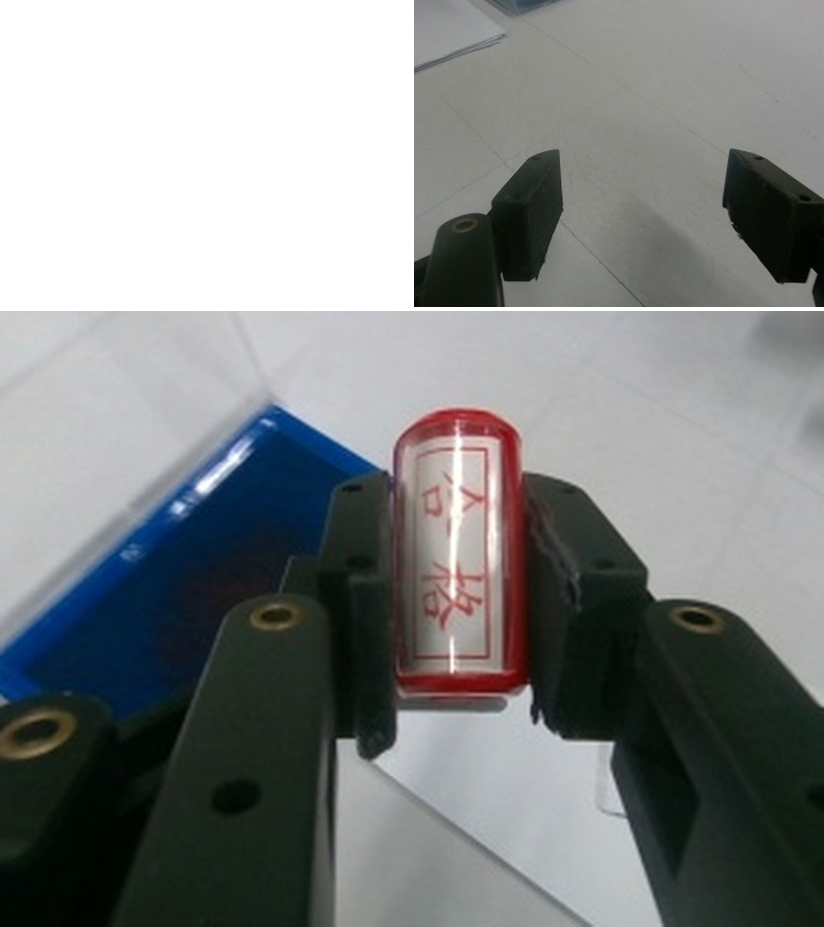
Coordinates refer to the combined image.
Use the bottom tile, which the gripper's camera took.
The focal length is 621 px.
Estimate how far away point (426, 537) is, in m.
0.10
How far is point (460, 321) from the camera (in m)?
0.29
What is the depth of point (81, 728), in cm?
6.2
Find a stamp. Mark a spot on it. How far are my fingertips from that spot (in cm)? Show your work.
Where the fingertips would meet: pixel (437, 557), depth ~ 10.8 cm
Stamp: pixel (454, 566), depth ~ 9.7 cm
Ahead = object depth - fingertip depth = 9.7 - 10.8 = -1.1 cm
Right of the fingertips ~ 0.2 cm
Down from the fingertips ~ 0.2 cm
Total distance = sqrt(ahead**2 + right**2 + down**2) = sqrt((-1.1)**2 + 0.2**2 + 0.2**2) = 1.1 cm
